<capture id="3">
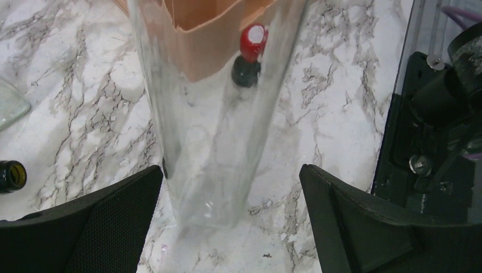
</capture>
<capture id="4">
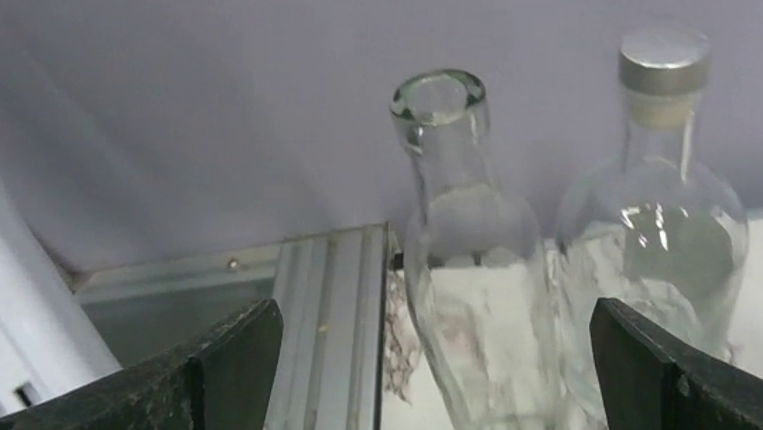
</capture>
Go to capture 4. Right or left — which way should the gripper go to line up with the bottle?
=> right
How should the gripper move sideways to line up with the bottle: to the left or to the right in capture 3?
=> left
